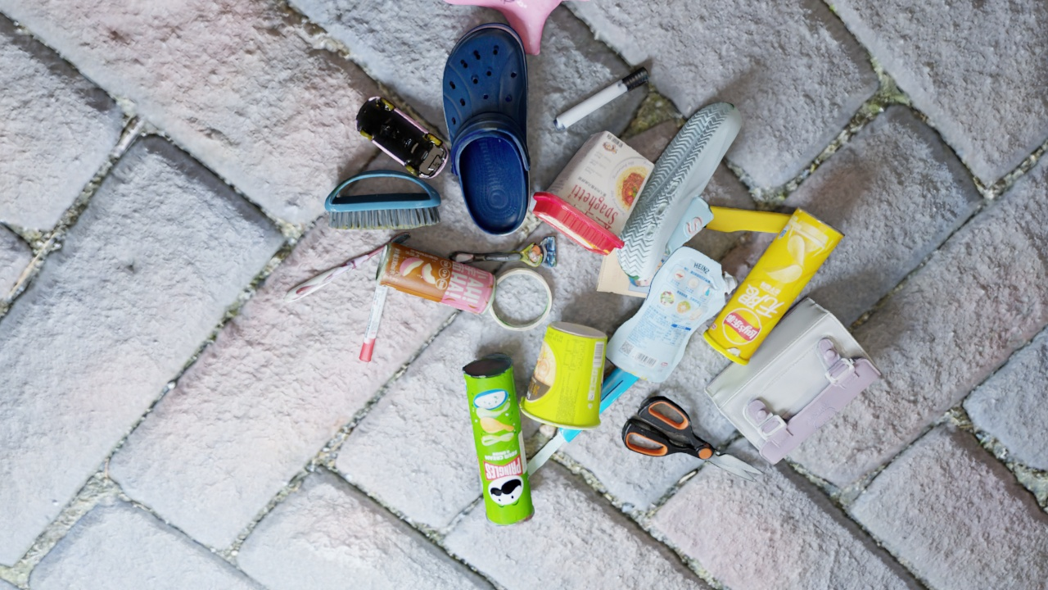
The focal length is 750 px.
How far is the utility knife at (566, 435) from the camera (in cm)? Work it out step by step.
Edge pixels: (527, 468), (630, 373)
Real span across the line of sight: about 20.0 cm
Span in pixels = sqrt((630 - 527)^2 + (468 - 373)^2) = 140 px
Distance from the camera = focal length * real span / span in pixels = 750 * 20.0 / 140 = 107.1 cm
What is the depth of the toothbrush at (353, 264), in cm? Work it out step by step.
Edge pixels: (284, 299), (410, 235)
Real span across the line of sight: about 18.2 cm
Span in pixels = sqrt((410 - 284)^2 + (299 - 235)^2) = 141 px
Distance from the camera = focal length * real span / span in pixels = 750 * 18.2 / 141 = 96.8 cm
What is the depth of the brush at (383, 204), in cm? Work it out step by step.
Edge pixels: (325, 201), (441, 201)
Real span across the line of sight: about 14.3 cm
Span in pixels = 441 - 325 = 116 px
Distance from the camera = focal length * real span / span in pixels = 750 * 14.3 / 116 = 92.5 cm
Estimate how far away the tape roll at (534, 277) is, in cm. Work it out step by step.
Edge pixels: (489, 303), (552, 303)
Real span across the line of sight: about 8.5 cm
Span in pixels = 552 - 489 = 63 px
Distance from the camera = focal length * real span / span in pixels = 750 * 8.5 / 63 = 101.2 cm
